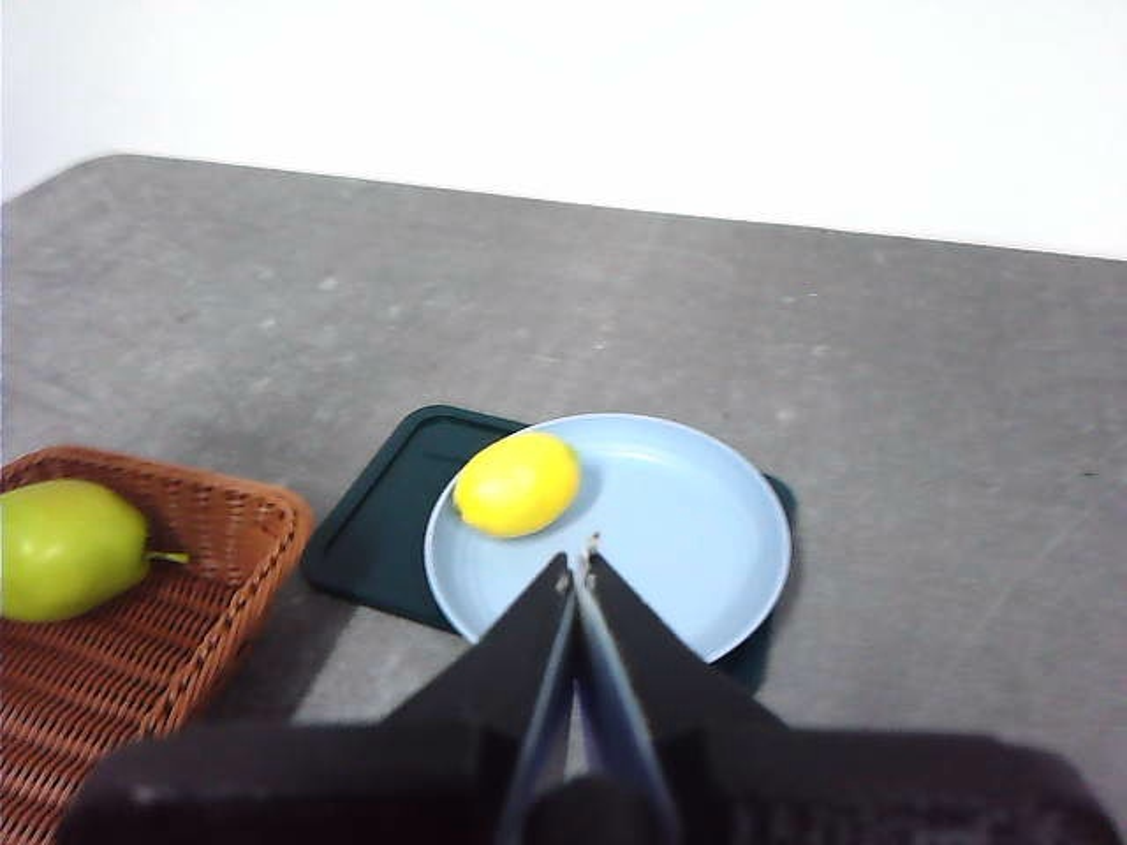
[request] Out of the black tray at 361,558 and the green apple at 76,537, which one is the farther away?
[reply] black tray
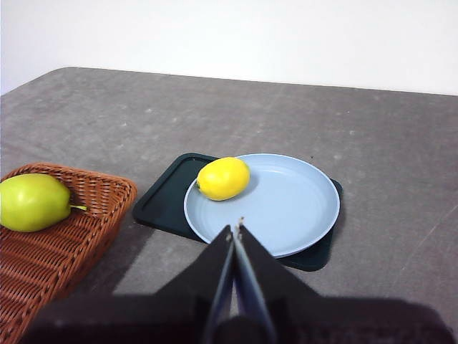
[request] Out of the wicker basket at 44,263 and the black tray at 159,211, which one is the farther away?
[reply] black tray
